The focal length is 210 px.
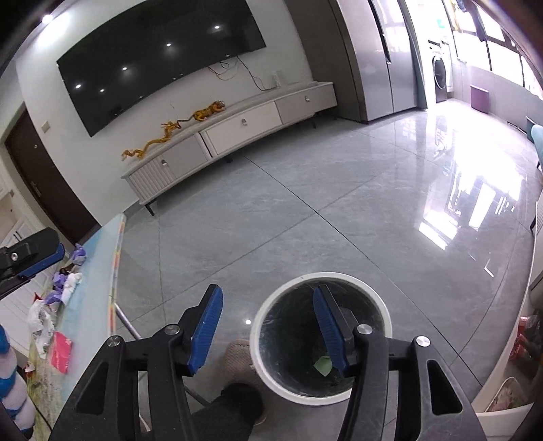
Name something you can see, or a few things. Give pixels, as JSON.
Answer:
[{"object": "pink packet", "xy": [61, 351]}]

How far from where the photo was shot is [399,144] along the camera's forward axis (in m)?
1.12

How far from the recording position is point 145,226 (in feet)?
4.54

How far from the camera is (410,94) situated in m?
1.34

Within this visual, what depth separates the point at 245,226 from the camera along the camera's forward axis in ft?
3.29

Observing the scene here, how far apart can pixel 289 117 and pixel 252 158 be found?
0.46m

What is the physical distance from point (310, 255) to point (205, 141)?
1.11m

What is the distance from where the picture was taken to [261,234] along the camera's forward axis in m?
0.93

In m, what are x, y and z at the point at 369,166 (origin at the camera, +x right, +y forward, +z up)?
(0.570, 1.039, 0.395)

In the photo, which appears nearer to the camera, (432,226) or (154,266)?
(432,226)

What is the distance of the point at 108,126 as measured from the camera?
1.10 meters

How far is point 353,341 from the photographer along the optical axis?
0.07m

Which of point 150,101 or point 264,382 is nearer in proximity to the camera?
point 264,382

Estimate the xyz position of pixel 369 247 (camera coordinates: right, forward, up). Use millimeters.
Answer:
(374, 708, -40)

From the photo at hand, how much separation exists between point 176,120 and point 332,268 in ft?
5.09

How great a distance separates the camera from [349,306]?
1.329ft

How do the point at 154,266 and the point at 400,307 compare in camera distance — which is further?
the point at 154,266

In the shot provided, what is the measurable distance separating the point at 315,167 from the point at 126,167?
1480mm
